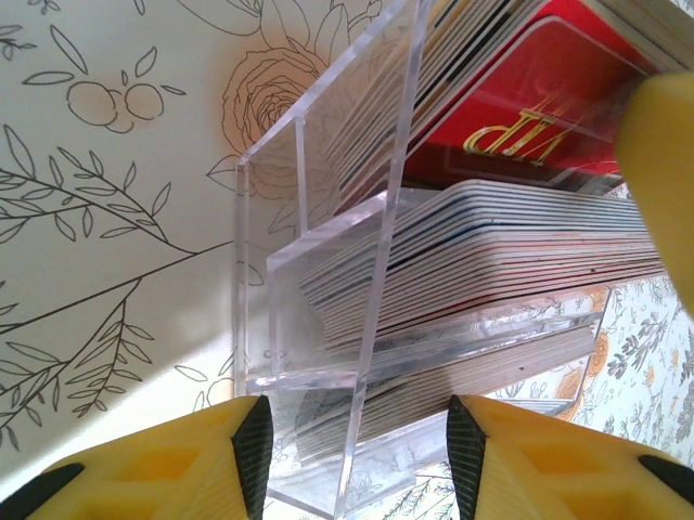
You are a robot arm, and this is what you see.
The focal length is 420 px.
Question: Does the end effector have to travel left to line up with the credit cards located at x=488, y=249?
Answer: no

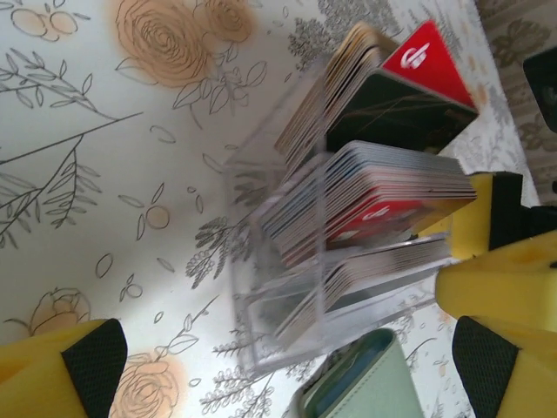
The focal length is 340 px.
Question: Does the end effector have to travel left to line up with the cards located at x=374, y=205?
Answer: no

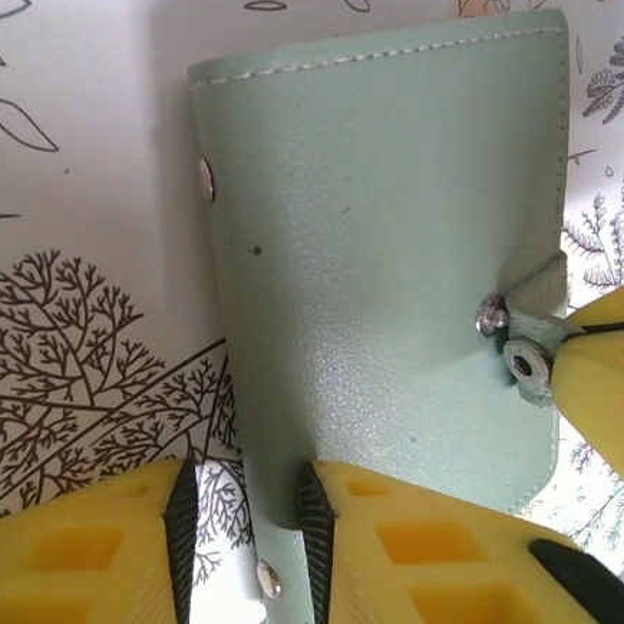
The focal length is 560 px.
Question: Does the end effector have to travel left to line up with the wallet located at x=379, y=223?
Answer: no

